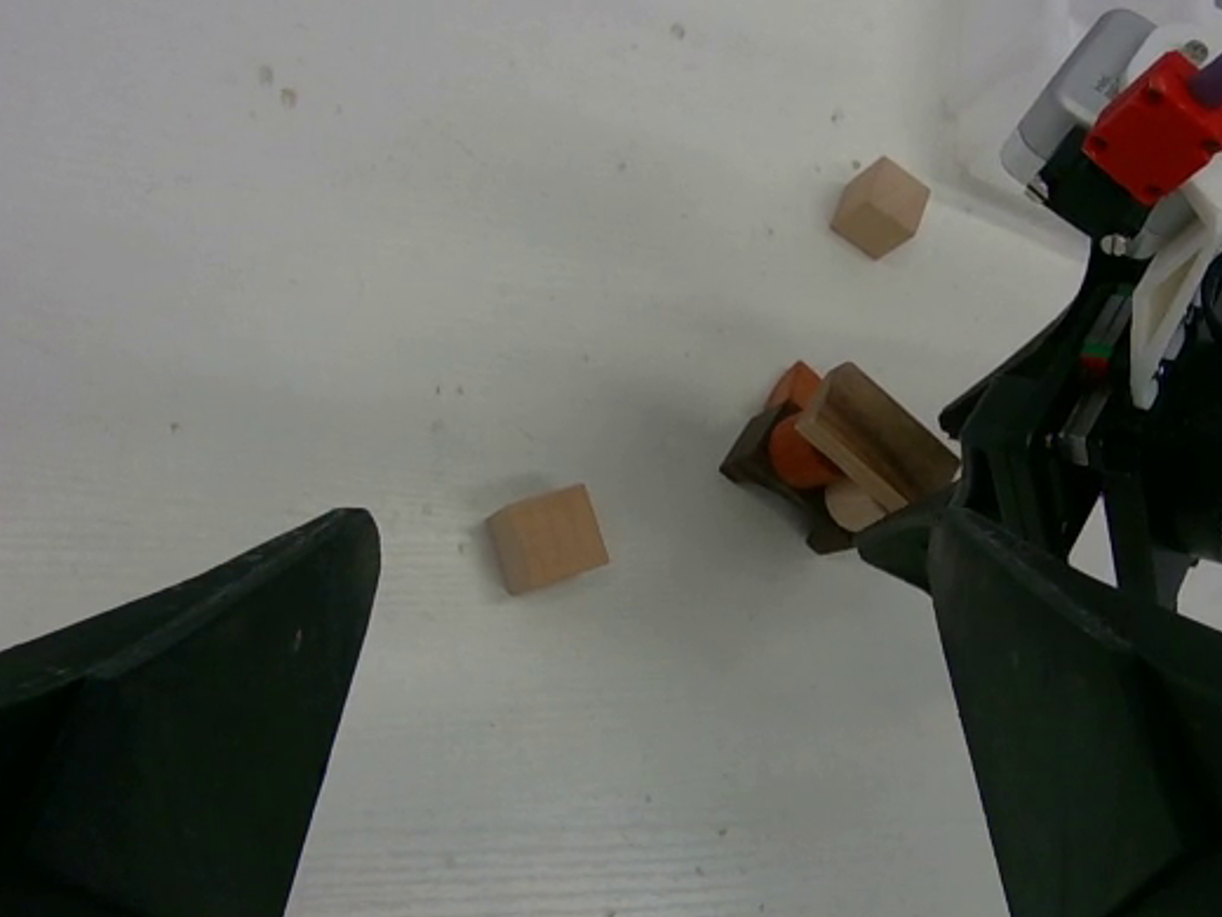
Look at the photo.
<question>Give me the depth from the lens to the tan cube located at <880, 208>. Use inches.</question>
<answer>16.6in</answer>
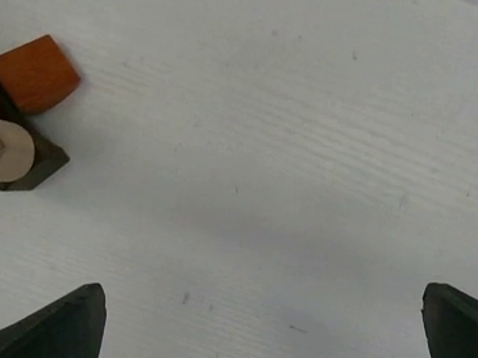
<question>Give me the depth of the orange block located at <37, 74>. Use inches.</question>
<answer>10.7in</answer>
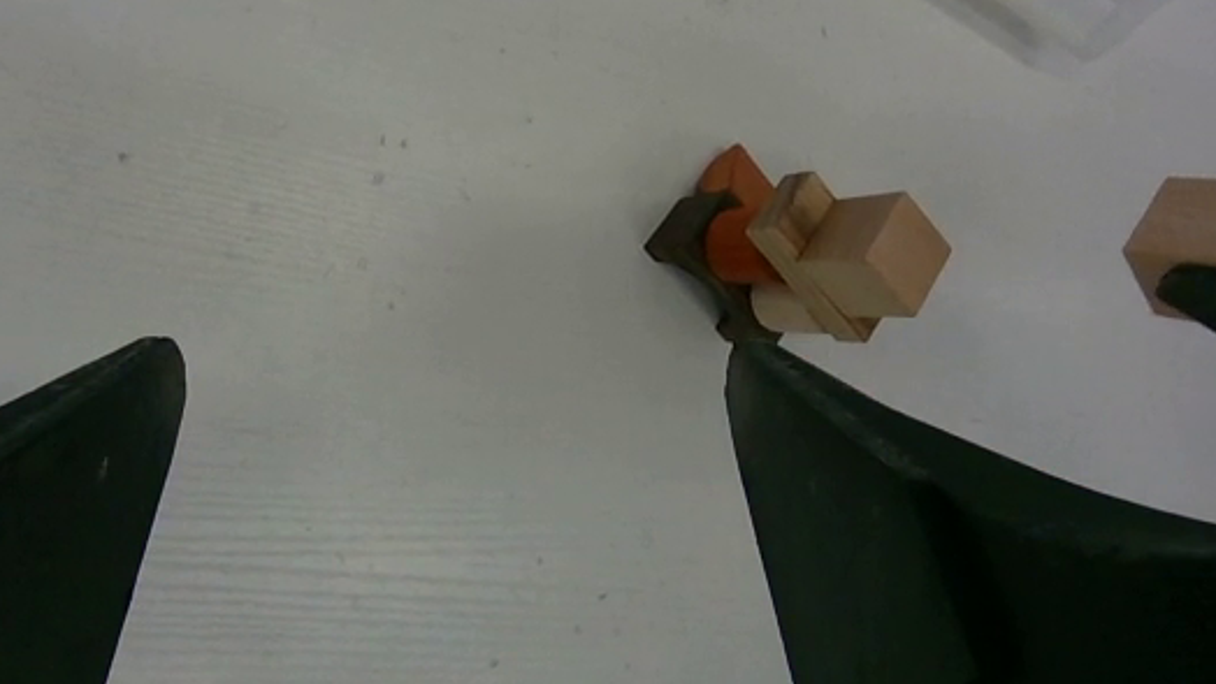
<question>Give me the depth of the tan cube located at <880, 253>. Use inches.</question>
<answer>11.4in</answer>
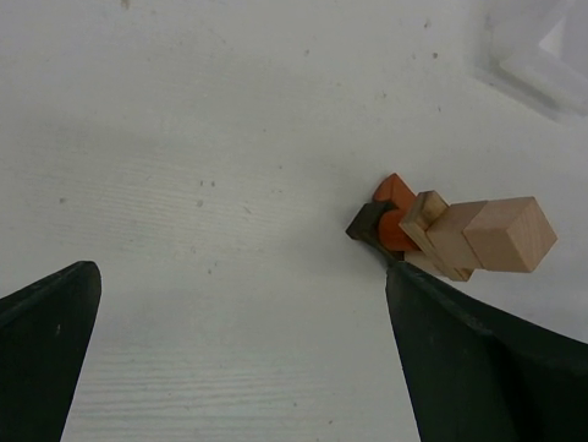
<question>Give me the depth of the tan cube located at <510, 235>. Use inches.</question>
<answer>10.1in</answer>
